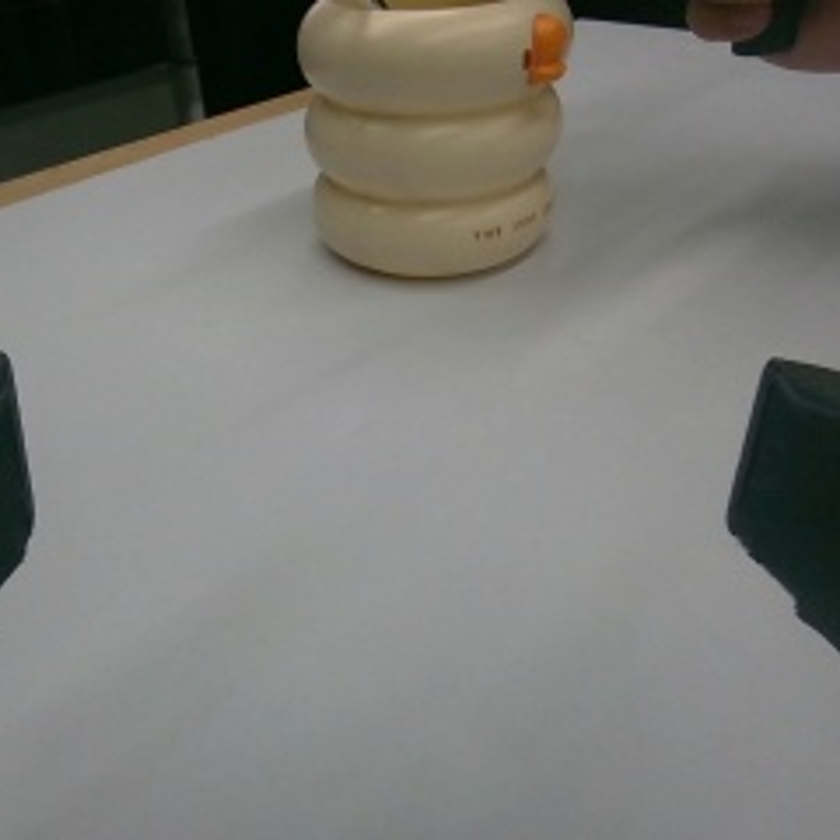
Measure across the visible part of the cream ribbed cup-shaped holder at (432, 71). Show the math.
True span: about 9.5 cm
Edge pixels: (309, 138), (558, 138)
Span in the image = 558 - 309 = 249 px
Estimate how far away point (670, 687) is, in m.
0.16
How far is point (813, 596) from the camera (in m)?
0.08
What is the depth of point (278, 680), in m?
0.17
